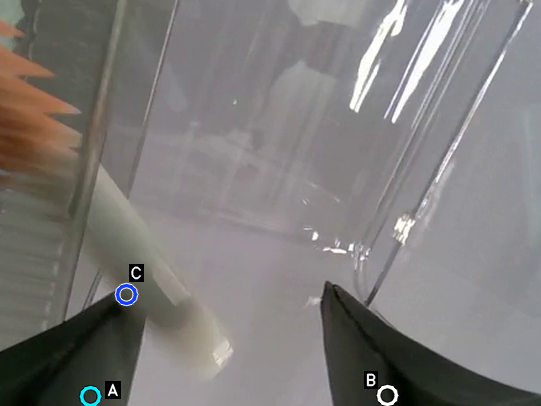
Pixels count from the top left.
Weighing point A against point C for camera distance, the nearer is point A.
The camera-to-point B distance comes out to 8.0 centimeters.
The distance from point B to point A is 6.4 centimeters.
